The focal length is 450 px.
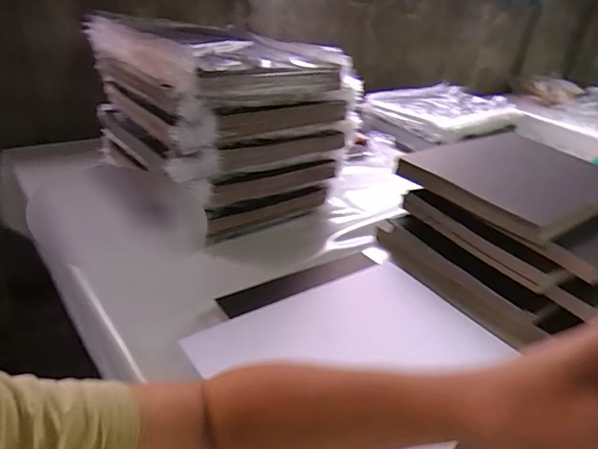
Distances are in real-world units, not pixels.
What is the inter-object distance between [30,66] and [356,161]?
40.54 inches

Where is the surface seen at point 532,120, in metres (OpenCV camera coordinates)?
(0.927, -0.414, 1.778)

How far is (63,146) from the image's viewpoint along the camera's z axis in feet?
4.247

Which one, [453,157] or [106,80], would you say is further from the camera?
[453,157]

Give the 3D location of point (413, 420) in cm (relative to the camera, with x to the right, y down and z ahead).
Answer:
(5.9, 10.1, 22.8)

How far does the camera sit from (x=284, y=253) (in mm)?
1103

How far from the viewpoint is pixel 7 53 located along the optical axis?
130.7cm

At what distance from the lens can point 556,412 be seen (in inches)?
7.12

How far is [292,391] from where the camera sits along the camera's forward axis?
0.284 meters

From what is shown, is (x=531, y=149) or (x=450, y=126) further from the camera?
(x=450, y=126)

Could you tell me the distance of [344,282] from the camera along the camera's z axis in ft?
2.972

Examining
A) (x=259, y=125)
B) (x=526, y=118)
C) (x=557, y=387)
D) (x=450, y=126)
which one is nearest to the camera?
(x=557, y=387)

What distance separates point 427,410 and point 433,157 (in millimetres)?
1140

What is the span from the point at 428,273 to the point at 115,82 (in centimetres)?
85.7

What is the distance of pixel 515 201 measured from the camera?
4.219 ft

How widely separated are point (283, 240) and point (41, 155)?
0.736 meters

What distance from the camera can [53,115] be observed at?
1.416 metres

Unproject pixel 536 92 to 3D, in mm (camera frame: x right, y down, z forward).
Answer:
(1283, -711, 2426)

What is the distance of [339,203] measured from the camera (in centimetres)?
125.8

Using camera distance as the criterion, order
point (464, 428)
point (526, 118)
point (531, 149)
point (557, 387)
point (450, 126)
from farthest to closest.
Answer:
point (526, 118)
point (450, 126)
point (531, 149)
point (464, 428)
point (557, 387)

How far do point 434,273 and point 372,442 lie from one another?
866mm

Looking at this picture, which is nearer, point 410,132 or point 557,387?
point 557,387

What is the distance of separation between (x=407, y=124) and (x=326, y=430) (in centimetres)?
153.4
